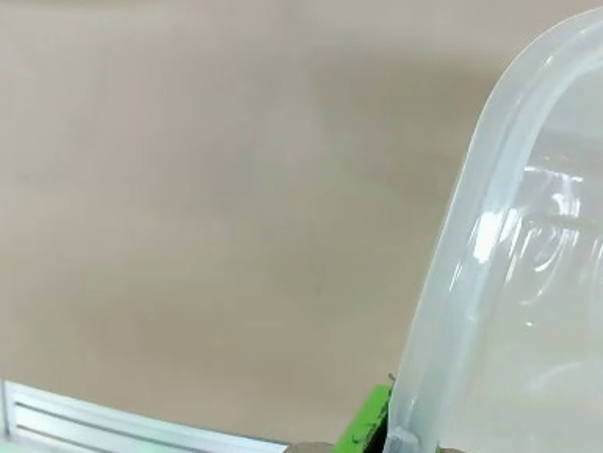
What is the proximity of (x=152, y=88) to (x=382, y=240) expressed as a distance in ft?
0.559

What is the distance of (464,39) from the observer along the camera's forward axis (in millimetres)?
341

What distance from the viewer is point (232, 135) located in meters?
0.338

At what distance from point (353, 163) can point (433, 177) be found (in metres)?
0.052

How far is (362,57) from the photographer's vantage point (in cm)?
33.8

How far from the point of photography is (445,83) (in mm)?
344

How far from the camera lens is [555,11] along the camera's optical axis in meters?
0.341

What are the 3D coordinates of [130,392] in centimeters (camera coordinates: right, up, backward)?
(-11.5, -10.8, -35.6)

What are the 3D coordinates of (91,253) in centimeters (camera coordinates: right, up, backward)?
(-13.2, -1.5, -34.1)

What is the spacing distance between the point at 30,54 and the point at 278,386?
268mm

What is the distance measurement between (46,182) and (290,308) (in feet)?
0.572

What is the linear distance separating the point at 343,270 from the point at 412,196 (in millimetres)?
63

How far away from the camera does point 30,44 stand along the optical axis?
12.59 inches

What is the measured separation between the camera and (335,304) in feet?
1.172

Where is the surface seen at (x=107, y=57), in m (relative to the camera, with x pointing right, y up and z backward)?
(-0.119, 0.104, -0.325)

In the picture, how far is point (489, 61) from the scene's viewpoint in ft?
1.125

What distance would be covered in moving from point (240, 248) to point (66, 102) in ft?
0.468

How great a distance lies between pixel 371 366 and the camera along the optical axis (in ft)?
1.200
